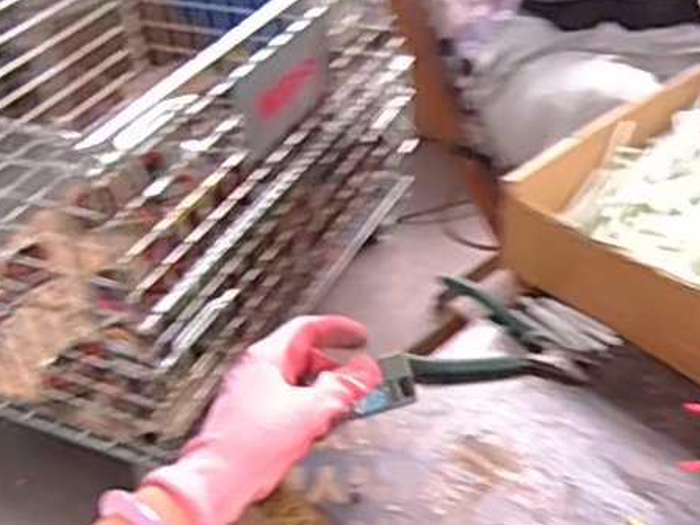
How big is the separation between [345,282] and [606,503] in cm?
111.4

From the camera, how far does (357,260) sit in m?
1.681

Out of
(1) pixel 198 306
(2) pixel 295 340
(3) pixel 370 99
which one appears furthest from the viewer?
(3) pixel 370 99

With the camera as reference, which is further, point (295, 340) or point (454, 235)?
point (454, 235)

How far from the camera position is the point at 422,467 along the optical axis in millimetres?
613

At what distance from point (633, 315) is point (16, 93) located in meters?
1.272

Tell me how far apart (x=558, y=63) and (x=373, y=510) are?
0.686m

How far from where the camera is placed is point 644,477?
0.593 metres

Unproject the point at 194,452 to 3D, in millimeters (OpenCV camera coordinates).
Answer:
(-84, 104, 483)

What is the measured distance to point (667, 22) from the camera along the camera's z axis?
45.24 inches

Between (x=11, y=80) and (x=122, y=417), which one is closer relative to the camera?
(x=122, y=417)

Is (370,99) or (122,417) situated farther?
(370,99)

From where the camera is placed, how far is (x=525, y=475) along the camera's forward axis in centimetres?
60.0

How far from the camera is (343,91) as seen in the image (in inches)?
54.76

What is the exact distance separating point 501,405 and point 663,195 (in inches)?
10.10

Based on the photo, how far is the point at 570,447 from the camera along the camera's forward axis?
0.618 meters

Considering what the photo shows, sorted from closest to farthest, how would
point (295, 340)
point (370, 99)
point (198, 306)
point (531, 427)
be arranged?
point (295, 340) < point (531, 427) < point (198, 306) < point (370, 99)

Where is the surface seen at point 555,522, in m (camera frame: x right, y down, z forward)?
(0.135, 0.171, 0.570)

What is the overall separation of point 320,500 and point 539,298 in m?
0.258

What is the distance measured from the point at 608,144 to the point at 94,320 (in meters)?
0.789

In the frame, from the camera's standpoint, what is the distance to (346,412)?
1.757 ft

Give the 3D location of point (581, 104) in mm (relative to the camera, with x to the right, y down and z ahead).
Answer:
(248, -167, 937)

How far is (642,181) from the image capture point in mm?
787
